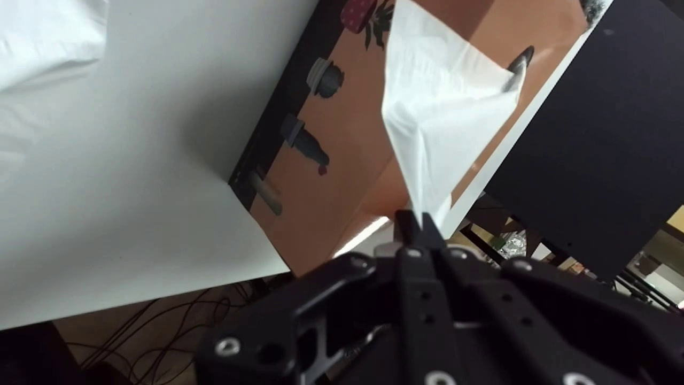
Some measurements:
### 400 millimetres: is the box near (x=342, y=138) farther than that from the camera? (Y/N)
N

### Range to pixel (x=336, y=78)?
253 millimetres

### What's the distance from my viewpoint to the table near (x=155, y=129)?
255 millimetres

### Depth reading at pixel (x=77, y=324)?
1332 millimetres

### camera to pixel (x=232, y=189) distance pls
319 millimetres

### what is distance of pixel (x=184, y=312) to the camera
1614 millimetres

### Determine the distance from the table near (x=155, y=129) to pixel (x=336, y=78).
122 millimetres

